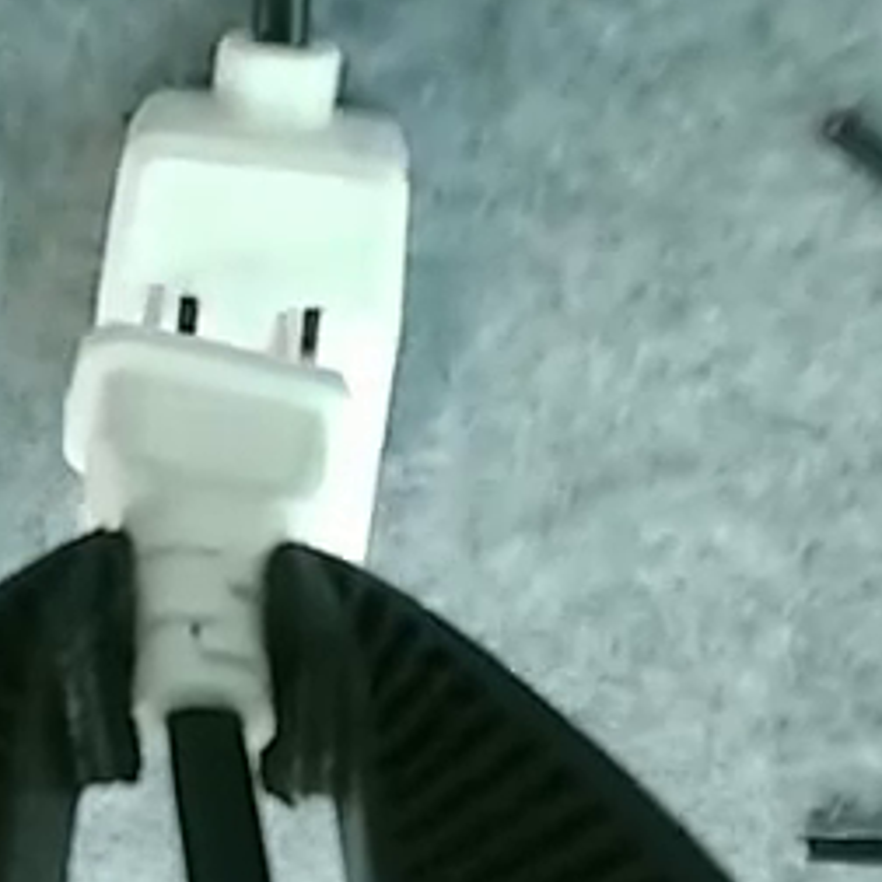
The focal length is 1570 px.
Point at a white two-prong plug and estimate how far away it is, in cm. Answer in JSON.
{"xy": [236, 365], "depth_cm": 13.4}
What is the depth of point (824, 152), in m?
0.162
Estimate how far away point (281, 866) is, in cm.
20.4
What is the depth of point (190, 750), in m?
0.112
